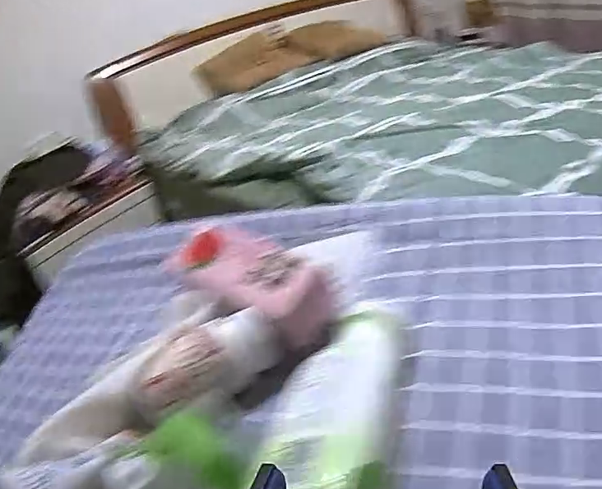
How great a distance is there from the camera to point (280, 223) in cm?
46.6

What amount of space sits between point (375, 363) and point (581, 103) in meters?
1.323

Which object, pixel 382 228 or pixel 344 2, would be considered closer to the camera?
pixel 382 228

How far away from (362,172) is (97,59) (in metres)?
1.749

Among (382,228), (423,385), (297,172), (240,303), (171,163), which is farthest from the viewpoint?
(171,163)

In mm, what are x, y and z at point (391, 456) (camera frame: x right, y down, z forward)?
(42, 100, 221)

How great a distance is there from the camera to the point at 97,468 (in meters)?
0.216

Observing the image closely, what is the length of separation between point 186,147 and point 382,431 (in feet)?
6.134

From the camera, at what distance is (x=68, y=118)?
86.62 inches

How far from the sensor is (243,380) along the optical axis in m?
0.293

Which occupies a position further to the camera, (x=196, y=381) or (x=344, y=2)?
(x=344, y=2)

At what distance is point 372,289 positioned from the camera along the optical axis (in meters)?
0.358

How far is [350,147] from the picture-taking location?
1287 millimetres

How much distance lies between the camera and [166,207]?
81.26 inches

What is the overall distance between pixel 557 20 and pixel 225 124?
2209mm

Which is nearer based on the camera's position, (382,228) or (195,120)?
(382,228)

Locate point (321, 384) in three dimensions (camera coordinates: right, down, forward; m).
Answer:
(0.009, 0.061, 0.216)

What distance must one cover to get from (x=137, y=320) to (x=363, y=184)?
0.702m

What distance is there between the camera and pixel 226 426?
0.225 meters

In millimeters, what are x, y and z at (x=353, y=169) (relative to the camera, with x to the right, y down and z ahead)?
(115, -172, 1146)

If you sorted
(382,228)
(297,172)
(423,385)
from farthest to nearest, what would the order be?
(297,172), (382,228), (423,385)

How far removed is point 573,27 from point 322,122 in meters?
2.080

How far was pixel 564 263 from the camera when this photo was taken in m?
0.307
